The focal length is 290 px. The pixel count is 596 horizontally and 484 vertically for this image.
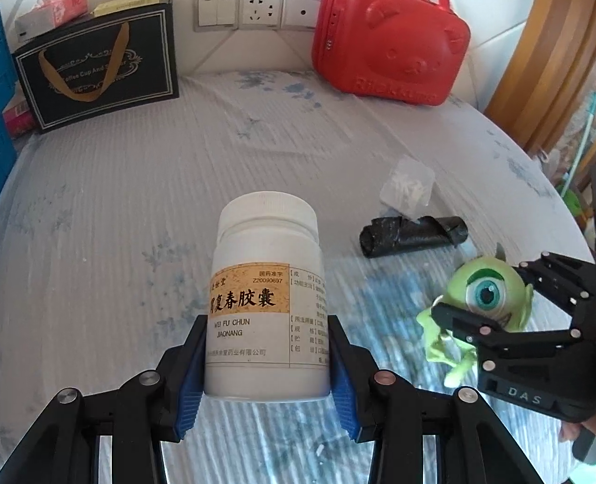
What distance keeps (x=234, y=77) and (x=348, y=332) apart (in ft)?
1.64

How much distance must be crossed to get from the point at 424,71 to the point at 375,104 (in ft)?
0.41

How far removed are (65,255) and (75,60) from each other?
31.3 centimetres

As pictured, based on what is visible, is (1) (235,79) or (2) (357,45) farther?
(1) (235,79)

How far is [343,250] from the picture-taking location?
30.4cm

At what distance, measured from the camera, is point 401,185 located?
37.0 cm

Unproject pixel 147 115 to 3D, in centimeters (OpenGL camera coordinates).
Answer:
(-24.0, 20.9, -39.0)

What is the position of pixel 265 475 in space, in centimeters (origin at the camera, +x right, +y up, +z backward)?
(-2.0, -18.6, -17.4)

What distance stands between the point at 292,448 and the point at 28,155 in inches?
22.13

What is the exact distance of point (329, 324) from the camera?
105 millimetres

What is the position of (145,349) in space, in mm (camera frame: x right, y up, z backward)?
(-131, -94, -212)

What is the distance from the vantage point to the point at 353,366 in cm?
8.5

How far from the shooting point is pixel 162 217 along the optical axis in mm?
289

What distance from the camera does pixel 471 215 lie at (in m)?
0.38

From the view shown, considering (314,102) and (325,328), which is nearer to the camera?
(325,328)

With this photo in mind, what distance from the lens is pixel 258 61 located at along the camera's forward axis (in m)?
0.52

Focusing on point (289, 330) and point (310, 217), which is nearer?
point (289, 330)

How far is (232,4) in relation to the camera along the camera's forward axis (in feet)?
1.28

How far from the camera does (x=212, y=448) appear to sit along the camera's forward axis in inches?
7.03

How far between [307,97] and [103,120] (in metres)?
0.36

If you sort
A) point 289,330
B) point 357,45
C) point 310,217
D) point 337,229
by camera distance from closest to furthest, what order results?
point 289,330
point 310,217
point 337,229
point 357,45

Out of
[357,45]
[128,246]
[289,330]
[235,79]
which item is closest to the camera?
[289,330]
